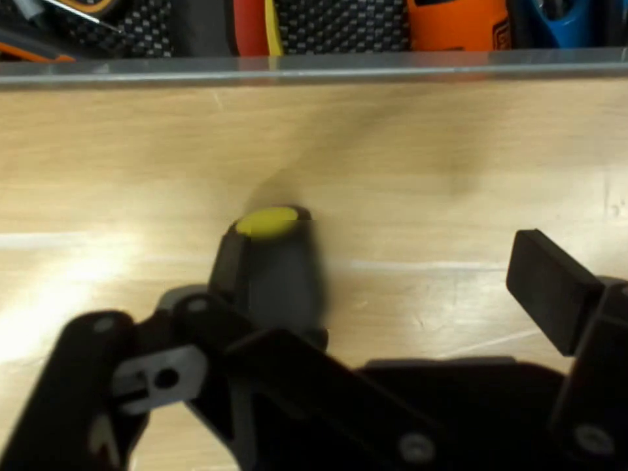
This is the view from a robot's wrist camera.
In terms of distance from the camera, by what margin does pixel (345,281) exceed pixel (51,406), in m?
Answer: 0.124
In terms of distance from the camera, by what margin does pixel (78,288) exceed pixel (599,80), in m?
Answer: 0.041
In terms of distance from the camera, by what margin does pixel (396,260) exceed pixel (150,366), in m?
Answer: 0.100
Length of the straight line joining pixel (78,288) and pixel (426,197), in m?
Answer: 0.152
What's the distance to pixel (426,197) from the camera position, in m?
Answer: 0.187
